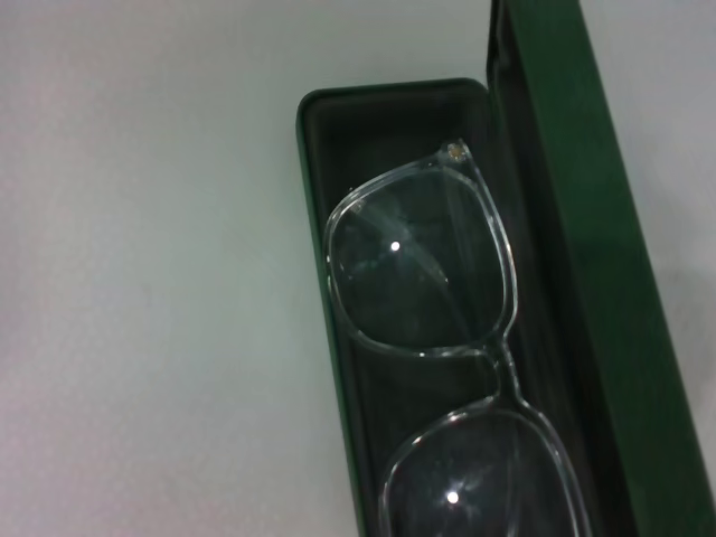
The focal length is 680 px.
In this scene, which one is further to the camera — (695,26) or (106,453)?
(695,26)

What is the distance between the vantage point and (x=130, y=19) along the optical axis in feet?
0.69

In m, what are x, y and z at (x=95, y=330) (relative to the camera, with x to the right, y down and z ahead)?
(-0.074, 0.017, 0.188)

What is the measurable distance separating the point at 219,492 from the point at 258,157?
0.321 feet

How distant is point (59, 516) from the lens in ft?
0.57

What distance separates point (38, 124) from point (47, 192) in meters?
0.02

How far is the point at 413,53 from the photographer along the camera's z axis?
22.5cm

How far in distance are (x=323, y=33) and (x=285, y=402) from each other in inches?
4.67

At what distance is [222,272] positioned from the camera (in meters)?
0.20

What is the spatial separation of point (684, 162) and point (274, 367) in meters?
0.16

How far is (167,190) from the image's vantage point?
200 millimetres

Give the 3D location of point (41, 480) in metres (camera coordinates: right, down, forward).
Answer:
(-0.083, 0.054, 0.176)

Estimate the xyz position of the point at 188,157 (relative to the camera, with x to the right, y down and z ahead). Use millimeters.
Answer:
(-53, -34, 204)

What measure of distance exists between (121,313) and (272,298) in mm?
42

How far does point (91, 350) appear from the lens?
186 millimetres

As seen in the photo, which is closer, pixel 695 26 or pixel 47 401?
pixel 47 401

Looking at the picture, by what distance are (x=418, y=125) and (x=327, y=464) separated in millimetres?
104

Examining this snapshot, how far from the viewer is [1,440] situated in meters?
0.18

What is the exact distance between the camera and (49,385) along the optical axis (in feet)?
0.60

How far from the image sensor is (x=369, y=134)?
206mm
